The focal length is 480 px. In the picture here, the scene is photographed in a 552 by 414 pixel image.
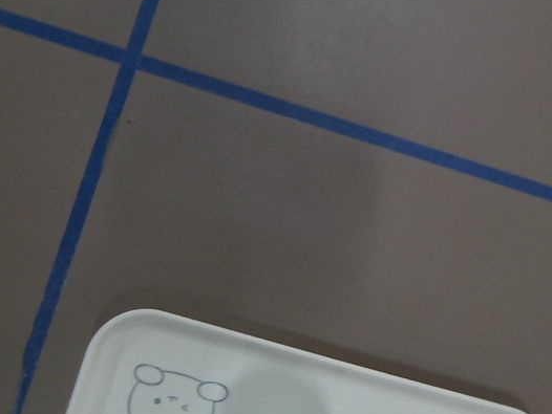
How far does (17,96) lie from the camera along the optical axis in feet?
1.065

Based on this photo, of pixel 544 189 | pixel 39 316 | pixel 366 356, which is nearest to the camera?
pixel 39 316

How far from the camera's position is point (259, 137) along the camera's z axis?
1.127 ft

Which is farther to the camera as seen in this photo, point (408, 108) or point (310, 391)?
point (408, 108)

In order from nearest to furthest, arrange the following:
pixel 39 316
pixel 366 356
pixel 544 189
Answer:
1. pixel 39 316
2. pixel 366 356
3. pixel 544 189

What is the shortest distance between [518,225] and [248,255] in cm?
20.7

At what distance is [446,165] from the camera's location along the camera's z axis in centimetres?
35.8

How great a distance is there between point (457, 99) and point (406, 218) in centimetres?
9.9

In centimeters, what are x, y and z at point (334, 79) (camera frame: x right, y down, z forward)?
(4.2, -9.3, 35.3)

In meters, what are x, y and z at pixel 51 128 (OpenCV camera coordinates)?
(-0.149, -0.052, 0.326)

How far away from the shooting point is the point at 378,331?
1.136ft

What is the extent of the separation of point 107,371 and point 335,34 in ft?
0.929

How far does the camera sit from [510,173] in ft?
1.196

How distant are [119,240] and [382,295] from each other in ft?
0.618

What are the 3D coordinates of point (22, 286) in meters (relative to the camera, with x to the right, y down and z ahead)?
(-0.165, 0.052, 0.318)

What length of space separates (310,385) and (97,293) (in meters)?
0.157

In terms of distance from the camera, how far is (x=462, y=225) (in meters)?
0.359

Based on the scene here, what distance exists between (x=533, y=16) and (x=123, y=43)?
12.23 inches

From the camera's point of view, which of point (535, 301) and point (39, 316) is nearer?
point (39, 316)

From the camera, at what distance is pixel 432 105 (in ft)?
1.187

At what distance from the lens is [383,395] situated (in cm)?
33.7

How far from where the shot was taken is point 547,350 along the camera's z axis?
0.362m

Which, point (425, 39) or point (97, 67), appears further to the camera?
point (425, 39)
